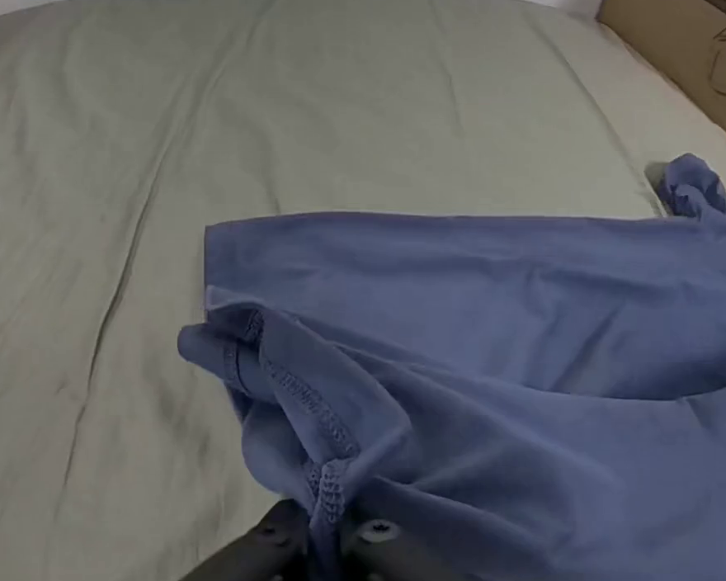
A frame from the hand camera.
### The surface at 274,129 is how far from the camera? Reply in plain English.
Around 42.5cm.

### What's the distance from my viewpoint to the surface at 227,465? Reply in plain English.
That's 23.2cm.

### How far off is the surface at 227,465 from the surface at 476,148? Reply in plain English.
My estimate is 37.1cm.

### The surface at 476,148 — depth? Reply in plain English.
Its depth is about 45.0cm.

